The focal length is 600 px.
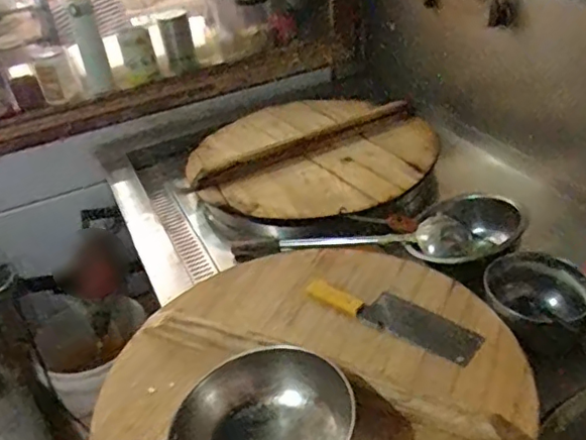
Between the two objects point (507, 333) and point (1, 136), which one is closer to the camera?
point (507, 333)

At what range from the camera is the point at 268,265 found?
1.036 metres

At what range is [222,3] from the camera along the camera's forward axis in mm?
1703

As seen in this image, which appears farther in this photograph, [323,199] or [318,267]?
[323,199]

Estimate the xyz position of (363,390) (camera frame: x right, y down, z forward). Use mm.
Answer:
(88, 212, 741)

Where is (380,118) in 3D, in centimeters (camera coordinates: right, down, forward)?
(21.5, -24.8, 145.4)

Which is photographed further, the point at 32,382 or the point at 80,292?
the point at 80,292

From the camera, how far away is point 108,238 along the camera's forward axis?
1.774m

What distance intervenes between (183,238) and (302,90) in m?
0.713

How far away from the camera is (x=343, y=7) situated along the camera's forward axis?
1.784m

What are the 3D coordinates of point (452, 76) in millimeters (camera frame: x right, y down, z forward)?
(422, -380, 1566)

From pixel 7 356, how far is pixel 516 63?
1.492 metres

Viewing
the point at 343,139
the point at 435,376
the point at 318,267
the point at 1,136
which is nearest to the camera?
the point at 435,376

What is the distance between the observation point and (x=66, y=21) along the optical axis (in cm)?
156.4

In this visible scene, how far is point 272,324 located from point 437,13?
3.098 feet

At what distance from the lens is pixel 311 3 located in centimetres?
176.8

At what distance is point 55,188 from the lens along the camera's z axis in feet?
5.501

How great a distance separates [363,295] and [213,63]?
3.577 feet

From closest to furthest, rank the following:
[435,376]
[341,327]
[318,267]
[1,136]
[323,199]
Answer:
[435,376] < [341,327] < [318,267] < [323,199] < [1,136]

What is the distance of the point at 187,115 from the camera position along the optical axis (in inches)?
67.30

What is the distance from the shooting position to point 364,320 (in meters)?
0.891

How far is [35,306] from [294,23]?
1.080m

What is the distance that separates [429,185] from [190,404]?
2.882ft
